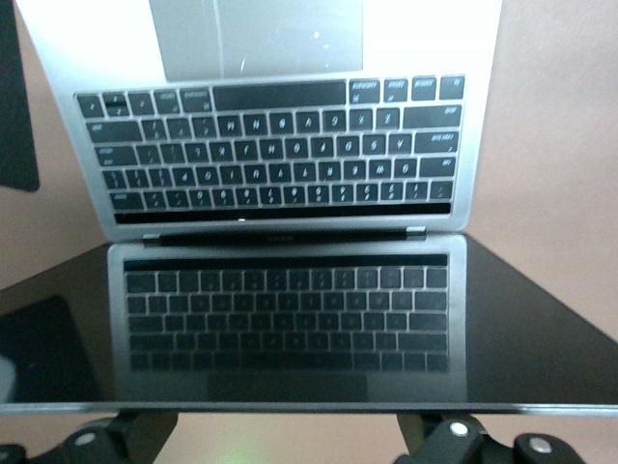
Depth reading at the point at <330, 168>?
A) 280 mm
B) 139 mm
A
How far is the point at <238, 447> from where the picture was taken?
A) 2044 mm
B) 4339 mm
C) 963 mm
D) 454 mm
D
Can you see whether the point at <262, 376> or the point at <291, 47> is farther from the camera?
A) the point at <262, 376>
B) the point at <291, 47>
B
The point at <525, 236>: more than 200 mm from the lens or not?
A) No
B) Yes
B
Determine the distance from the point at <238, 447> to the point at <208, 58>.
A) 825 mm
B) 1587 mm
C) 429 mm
C
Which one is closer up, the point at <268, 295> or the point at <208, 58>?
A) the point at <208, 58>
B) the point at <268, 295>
B
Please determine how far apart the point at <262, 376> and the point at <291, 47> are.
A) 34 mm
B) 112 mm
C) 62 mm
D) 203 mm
D
